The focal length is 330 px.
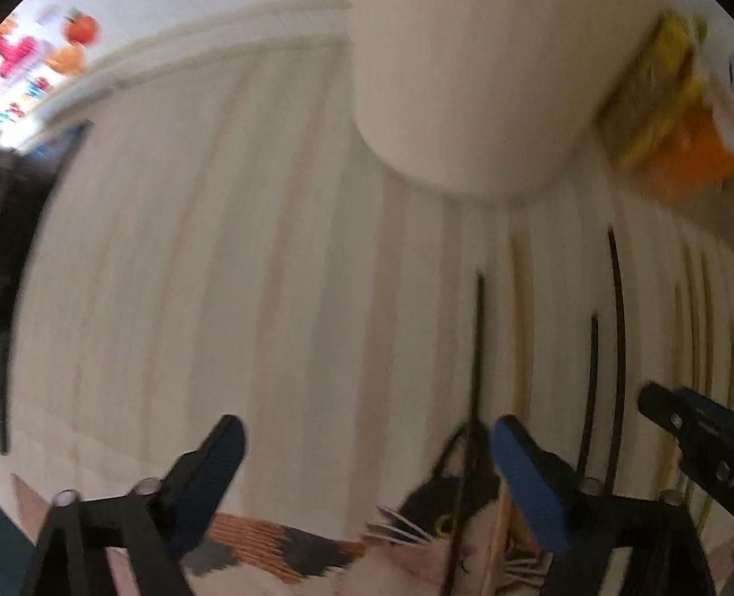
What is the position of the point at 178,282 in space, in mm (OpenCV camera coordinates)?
(-115, -11, 179)

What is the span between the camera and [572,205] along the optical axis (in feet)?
0.608

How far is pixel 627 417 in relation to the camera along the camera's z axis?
0.485ft

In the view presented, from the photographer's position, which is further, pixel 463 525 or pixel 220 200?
pixel 220 200

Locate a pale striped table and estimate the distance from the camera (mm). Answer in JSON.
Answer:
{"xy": [214, 261], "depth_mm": 181}

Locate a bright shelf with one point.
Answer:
(25, 74)

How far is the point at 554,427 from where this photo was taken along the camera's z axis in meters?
0.150

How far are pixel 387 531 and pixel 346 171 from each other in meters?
0.206

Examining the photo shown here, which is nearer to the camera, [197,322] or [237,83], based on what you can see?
[197,322]

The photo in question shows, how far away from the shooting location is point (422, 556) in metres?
0.134

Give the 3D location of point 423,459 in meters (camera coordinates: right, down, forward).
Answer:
(0.028, 0.080, 0.150)

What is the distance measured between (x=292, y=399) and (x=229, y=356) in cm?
4.2

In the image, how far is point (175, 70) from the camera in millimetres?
243

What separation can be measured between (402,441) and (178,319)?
0.471 feet

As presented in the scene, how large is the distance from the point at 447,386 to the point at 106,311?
223 millimetres

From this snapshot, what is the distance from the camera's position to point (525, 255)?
6.95 inches

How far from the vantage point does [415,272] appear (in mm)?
175

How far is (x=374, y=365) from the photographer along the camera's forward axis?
0.537 ft

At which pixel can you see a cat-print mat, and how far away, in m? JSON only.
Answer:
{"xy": [311, 579], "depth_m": 0.132}
